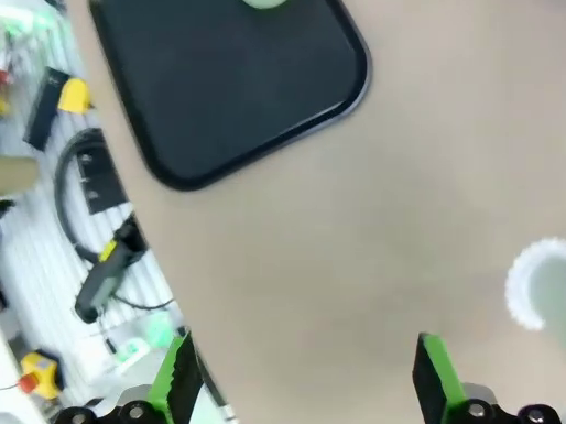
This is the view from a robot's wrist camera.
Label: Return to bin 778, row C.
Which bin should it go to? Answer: It should go to bin 778.
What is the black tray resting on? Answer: The black tray is resting on a tan surface.
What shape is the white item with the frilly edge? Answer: Round
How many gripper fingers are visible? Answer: Two gripper fingers.
What's the distance to the spot at pixel (173, 46) from the camera position in cm? Answer: around 41.3 centimetres
Distance of the spot at pixel (555, 7) from the lens in cm? Answer: around 31.3 centimetres
What's the depth of the tray @ (232, 83) in this frame in cm? Answer: around 40.2 centimetres
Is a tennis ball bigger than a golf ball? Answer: Yes, a tennis ball is bigger than a golf ball.
